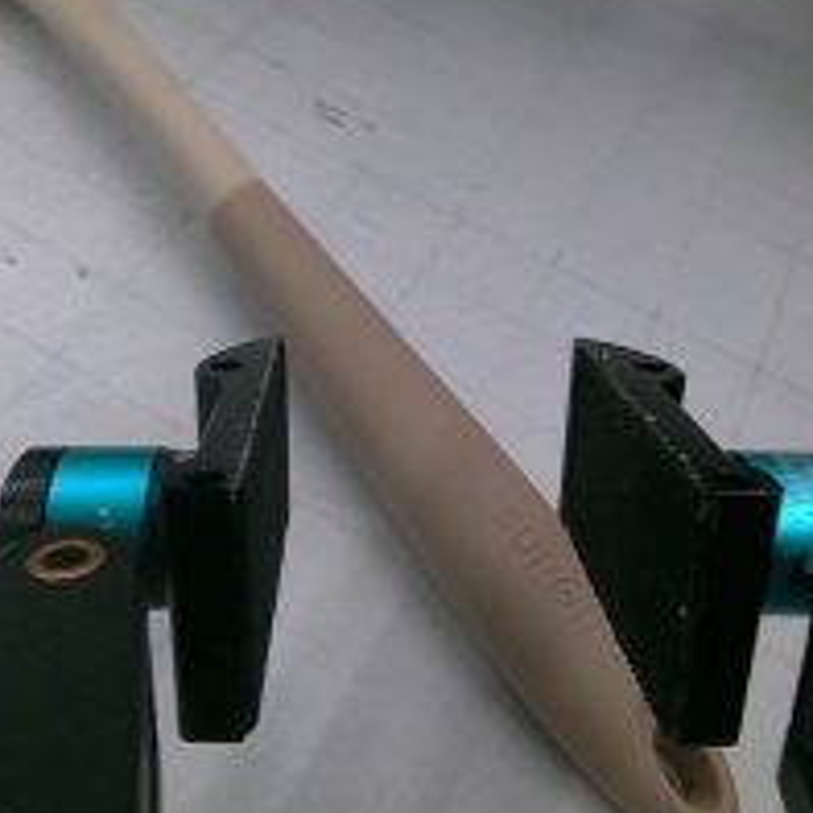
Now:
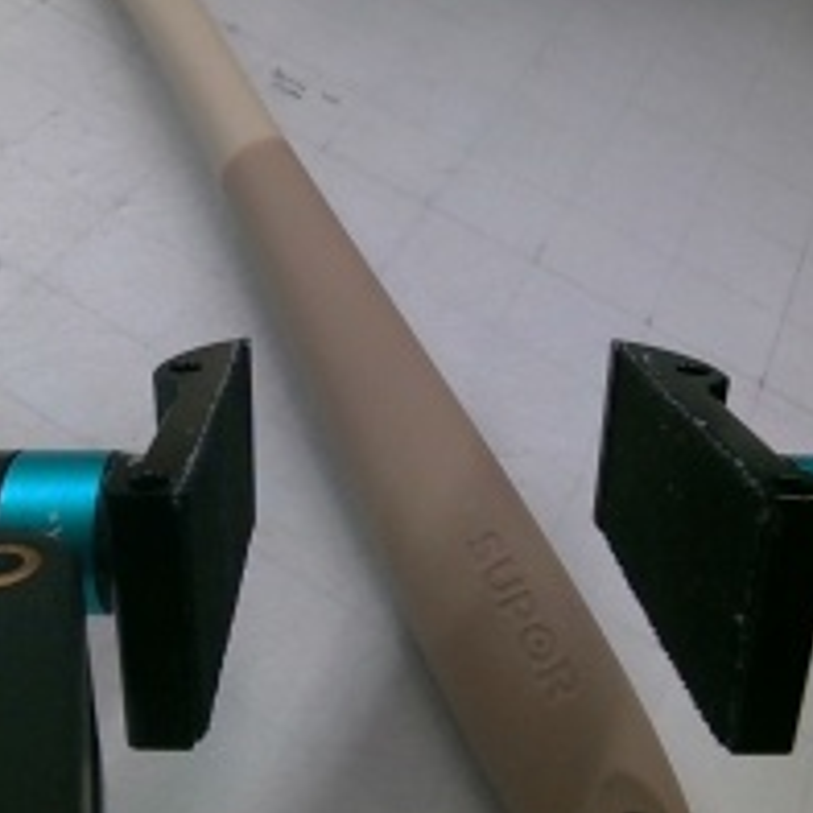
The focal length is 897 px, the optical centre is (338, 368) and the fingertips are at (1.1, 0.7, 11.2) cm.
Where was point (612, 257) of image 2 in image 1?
[623, 260]
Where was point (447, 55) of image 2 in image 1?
[469, 84]
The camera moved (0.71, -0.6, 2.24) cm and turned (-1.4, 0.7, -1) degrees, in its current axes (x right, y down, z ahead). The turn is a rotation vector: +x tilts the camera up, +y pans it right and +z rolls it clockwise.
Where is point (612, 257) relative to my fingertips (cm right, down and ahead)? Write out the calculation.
Match in image 1: (623, 260)
Lens distortion: small, but the parallax is too slight for a reliable depth
Depth by eye ≈ 18.1 cm
Right of the camera = (x - centre x) * depth / focal length = (612 - 338) * 18.1 / 897 = 5.5 cm
Down from the camera = (y - centre y) * depth / focal length = (257 - 368) * 18.1 / 897 = -2.2 cm
From the fingertips = (right, down, depth) - fingertips = (5.5, -2.2, 18.1) - (1.1, 0.7, 11.2) = (4.4, -2.9, 6.9) cm
Between the fingers? no
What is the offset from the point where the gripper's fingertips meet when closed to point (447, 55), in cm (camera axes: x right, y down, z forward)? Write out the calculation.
Match in image 1: (469, 84)
Lens distortion: small
Corrected for the turn = (469, 84) rotated by (1.4, -0.7, 1) degrees = (464, 62)
Parallax in x = 464 - 447 = 17 px
Pixels from centre = 464 - 338 = 126 px
Depth = (focal length * move right - pixels from centre * move ahead) / parallax = (897 * 0.71 - 126 * 2.24) / 17 = (636.87 - 282.24) / 17 = 354.63 / 17 = 20.9 cm
Right of the camera = (x - centre x) * depth / focal length = (447 - 338) * 20.9 / 897 = 2.5 cm
Down from the camera = (y - centre y) * depth / focal length = (55 - 368) * 20.9 / 897 = -7.3 cm
From the fingertips = (right, down, depth) - fingertips = (2.5, -7.3, 20.9) - (1.1, 0.7, 11.2) = (1.4, -8.0, 9.7) cm
Between the fingers? no
